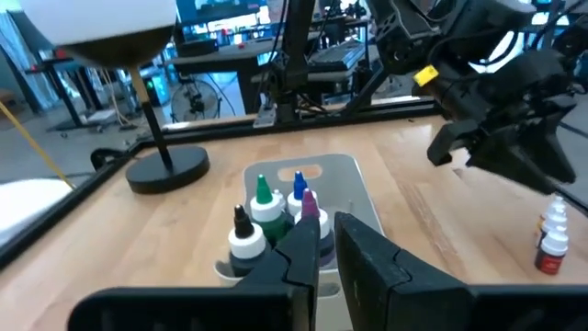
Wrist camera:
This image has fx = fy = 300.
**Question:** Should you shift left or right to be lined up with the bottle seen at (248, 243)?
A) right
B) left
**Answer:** B)

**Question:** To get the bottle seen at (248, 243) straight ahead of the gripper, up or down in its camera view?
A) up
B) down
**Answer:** B)

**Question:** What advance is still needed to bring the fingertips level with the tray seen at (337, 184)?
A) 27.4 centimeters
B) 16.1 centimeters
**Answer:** A)

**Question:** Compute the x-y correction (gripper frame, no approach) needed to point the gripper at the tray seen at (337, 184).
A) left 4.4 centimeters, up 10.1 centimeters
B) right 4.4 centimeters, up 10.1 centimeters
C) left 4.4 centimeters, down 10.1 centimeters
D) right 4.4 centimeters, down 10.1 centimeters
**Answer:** D)

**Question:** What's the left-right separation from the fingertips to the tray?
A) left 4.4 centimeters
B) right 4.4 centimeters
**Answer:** B)

